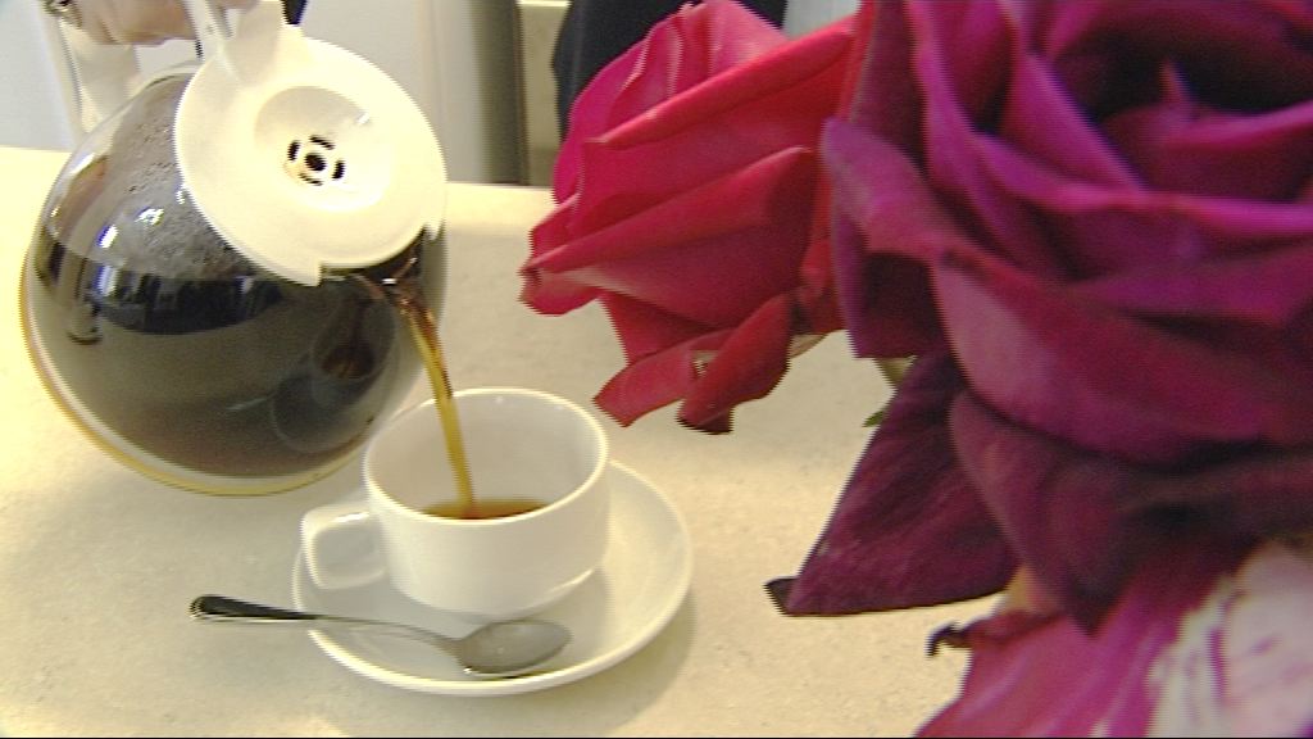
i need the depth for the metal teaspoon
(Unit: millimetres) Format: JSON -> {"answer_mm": 650}
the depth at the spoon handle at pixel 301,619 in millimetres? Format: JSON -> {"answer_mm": 649}
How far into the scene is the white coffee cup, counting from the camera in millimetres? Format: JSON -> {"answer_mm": 640}
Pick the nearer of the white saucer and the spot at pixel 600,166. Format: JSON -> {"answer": "spot at pixel 600,166"}
